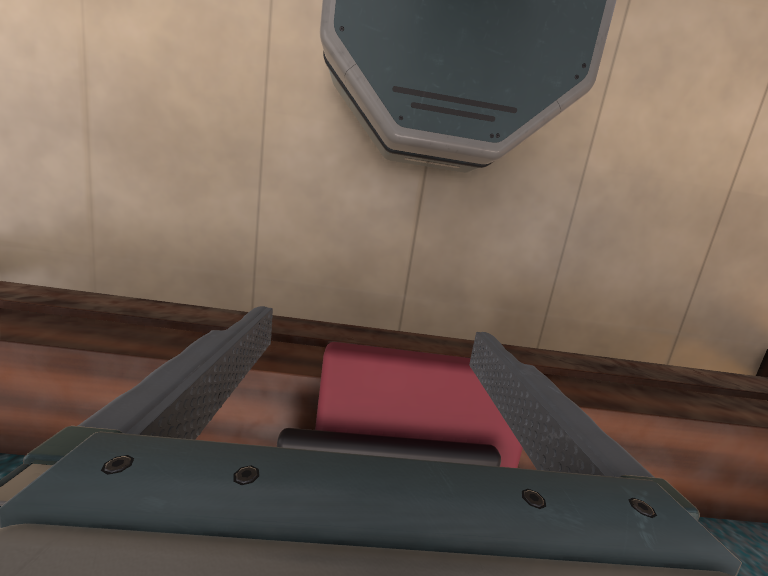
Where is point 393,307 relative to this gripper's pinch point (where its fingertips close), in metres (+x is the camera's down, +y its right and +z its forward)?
(0.028, 0.035, 0.778)

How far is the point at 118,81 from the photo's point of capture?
2.703 feet

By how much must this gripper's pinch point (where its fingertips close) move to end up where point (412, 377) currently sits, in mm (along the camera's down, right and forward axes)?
(56, 34, 107)

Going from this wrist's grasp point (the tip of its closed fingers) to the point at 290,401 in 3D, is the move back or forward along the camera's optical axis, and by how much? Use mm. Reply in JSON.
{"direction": "forward", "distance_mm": 141}

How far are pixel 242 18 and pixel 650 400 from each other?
1139 millimetres

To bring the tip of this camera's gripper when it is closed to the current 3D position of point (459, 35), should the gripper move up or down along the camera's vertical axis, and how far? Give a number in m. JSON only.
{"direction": "up", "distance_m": 0.504}

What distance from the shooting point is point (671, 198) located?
0.94m

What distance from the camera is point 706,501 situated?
1.307 ft

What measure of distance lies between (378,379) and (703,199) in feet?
3.91

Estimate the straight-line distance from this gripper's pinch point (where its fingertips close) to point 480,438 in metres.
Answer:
0.20

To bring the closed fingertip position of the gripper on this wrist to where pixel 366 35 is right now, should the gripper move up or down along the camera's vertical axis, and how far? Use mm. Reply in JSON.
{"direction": "up", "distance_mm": 499}

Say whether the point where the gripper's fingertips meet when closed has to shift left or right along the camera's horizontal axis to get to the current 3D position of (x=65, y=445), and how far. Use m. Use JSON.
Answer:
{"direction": "left", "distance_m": 0.068}

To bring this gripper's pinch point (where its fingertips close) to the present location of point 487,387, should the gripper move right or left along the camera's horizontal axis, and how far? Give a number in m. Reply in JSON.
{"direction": "right", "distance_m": 0.064}

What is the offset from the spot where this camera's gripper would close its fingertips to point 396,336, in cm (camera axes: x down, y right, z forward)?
(3.9, 2.4, 26.0)

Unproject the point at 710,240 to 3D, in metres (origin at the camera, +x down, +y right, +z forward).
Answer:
(-0.144, 0.990, 0.977)

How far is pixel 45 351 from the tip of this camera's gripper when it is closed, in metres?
0.36

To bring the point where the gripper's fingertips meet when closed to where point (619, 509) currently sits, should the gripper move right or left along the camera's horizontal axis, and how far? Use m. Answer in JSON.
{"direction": "right", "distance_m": 0.055}

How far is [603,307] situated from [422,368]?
0.96 metres

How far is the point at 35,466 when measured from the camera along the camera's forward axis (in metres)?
0.07

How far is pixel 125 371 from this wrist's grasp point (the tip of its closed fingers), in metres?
0.29
